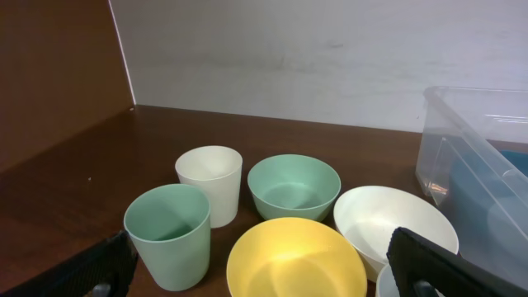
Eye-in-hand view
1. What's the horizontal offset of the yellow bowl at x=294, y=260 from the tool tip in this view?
right: 1.2 in
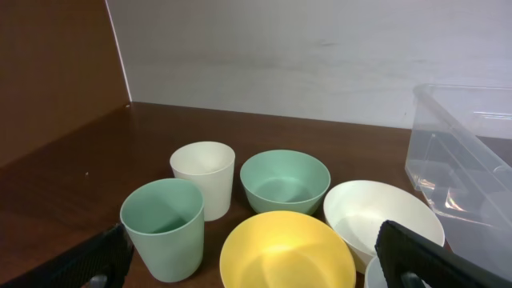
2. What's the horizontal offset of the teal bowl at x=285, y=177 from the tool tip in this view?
right: 1.7 in
